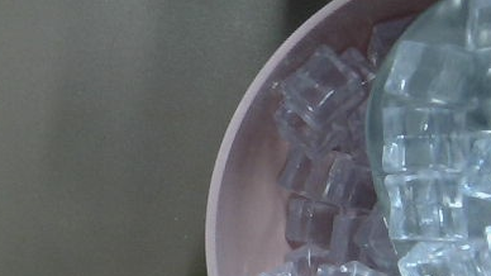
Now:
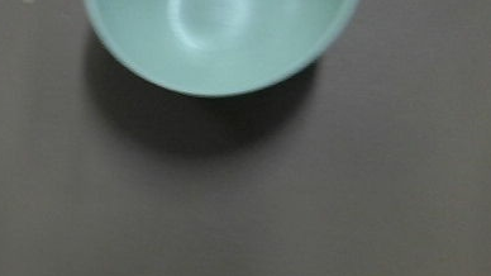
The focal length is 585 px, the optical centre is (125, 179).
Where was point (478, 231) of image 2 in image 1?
[152, 64]
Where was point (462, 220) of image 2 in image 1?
[137, 54]
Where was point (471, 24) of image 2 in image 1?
out of view
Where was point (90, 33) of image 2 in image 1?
out of view
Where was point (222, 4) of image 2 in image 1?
out of view
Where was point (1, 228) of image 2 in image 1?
out of view
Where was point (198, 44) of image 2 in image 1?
out of view
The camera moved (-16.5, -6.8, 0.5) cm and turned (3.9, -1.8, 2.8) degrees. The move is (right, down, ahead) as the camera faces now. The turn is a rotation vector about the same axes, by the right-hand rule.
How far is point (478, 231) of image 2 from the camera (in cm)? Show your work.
Same point in image 1: (152, 64)
Lens distortion: small
Without the rotation = (152, 64) rotated by (-3.9, 1.8, -2.8) degrees = (165, 103)
Disparity in x = 165 - 478 = -313 px
Pixels from centre = 165 - 125 = 40 px
Depth = (focal length * move right - pixels from centre * move ahead) / disparity = (585 * (-16.5) - 40 * 0.5) / (-313) = (-9652.5 - 20) / (-313) = -9672.5 / (-313) = 30.9 cm
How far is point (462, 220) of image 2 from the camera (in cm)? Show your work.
Same point in image 1: (137, 54)
Lens distortion: small
Without the rotation = (137, 54) rotated by (-3.9, 1.8, -2.8) degrees = (150, 94)
Disparity in x = 150 - 462 = -312 px
Pixels from centre = 150 - 125 = 25 px
Depth = (focal length * move right - pixels from centre * move ahead) / disparity = (585 * (-16.5) - 25 * 0.5) / (-312) = (-9652.5 - 12.5) / (-312) = -9665 / (-312) = 31.0 cm
